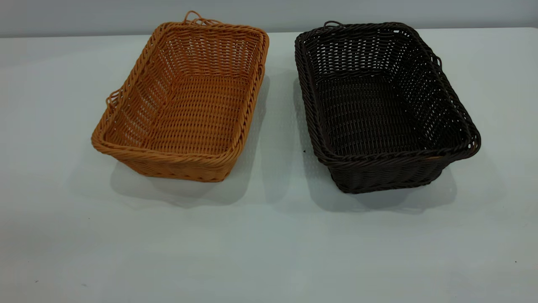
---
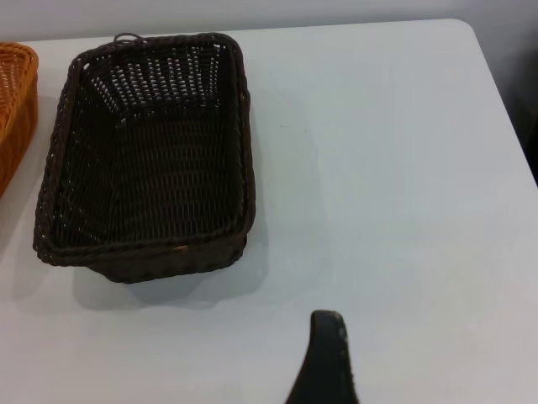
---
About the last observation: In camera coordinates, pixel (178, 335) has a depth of 49.2 cm.
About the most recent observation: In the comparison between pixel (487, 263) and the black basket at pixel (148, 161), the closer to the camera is pixel (487, 263).
